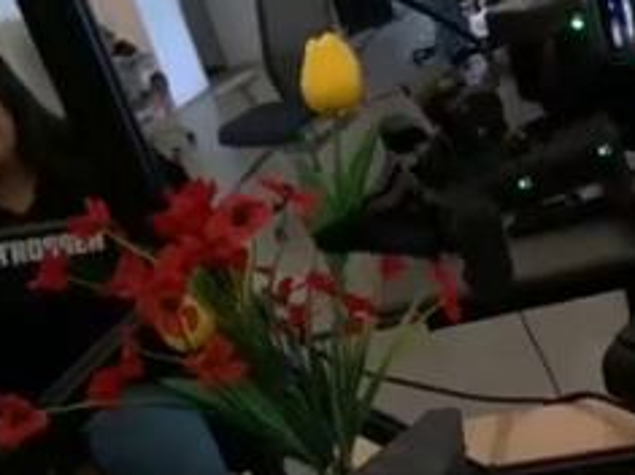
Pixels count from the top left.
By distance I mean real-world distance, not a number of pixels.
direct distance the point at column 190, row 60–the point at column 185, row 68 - 6.9 cm
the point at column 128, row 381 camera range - 64.7 cm
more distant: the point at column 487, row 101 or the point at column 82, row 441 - the point at column 82, row 441
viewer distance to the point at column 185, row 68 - 567.4 cm
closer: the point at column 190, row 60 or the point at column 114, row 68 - the point at column 114, row 68
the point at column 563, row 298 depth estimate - 102.5 cm
